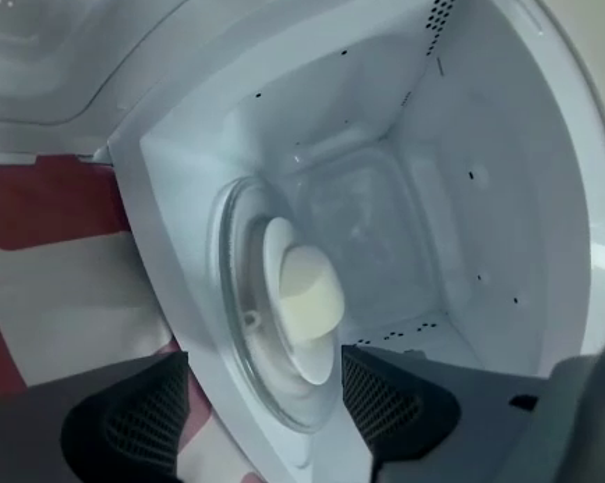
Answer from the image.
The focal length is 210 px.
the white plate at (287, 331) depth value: 13.8cm
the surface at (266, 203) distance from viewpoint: 20.5cm
